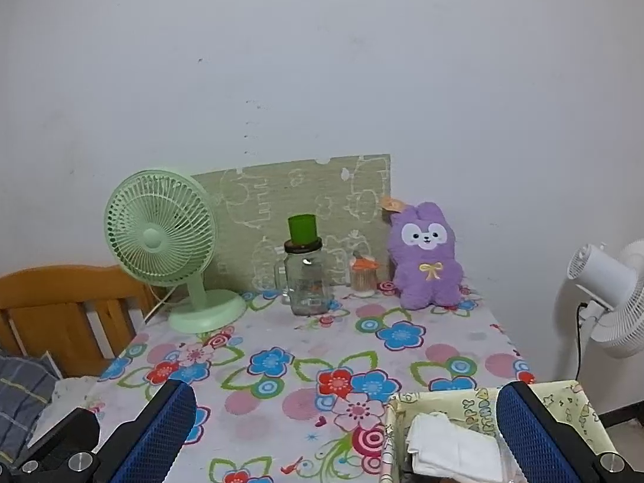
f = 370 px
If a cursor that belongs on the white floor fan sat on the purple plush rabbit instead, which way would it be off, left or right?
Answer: left
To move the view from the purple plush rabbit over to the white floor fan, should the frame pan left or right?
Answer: right
